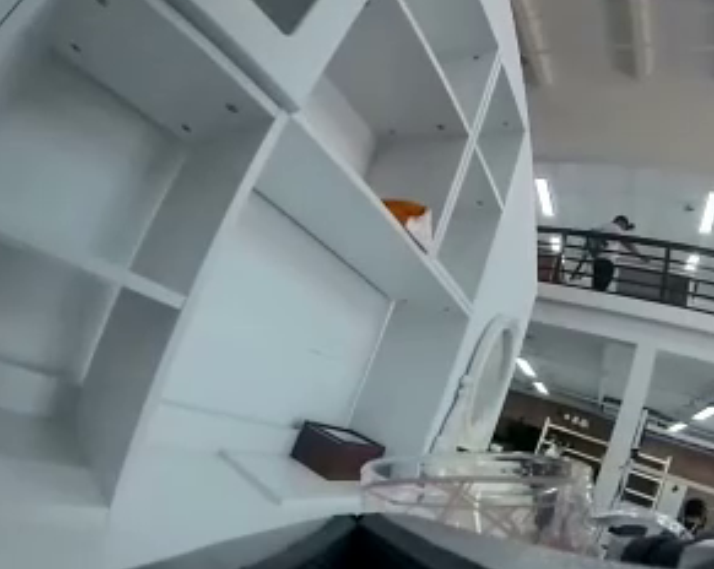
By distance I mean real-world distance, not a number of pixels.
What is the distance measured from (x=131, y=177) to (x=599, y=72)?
6.447 m

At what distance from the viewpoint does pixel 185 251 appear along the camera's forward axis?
408 millimetres

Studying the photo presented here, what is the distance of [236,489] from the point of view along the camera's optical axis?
54.8 centimetres

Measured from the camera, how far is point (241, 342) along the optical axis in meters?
0.709

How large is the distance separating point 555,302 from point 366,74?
3938 mm

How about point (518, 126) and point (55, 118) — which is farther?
point (518, 126)

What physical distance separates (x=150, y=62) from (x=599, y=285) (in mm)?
4840

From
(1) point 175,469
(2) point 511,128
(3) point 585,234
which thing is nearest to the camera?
(1) point 175,469

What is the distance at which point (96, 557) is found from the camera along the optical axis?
9.54 inches

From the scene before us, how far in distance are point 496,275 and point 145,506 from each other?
67.61 inches

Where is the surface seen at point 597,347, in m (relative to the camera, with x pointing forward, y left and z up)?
(4.049, -2.943, -0.696)

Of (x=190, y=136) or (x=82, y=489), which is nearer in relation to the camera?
(x=82, y=489)

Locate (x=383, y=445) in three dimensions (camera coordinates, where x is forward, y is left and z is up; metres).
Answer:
(0.924, -0.074, -0.426)

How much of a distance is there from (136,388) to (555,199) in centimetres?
600.6

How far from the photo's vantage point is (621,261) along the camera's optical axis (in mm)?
4010

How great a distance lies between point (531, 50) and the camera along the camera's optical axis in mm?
4721

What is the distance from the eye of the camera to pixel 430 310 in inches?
39.77

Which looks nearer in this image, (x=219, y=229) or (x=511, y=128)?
(x=219, y=229)

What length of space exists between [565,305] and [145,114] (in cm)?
430.7

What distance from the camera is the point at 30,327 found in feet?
1.390

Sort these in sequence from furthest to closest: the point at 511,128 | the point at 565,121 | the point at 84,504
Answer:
the point at 565,121
the point at 511,128
the point at 84,504

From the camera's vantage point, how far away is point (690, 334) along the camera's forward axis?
3076 millimetres

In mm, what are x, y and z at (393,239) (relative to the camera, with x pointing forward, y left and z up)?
(673, -66, 83)
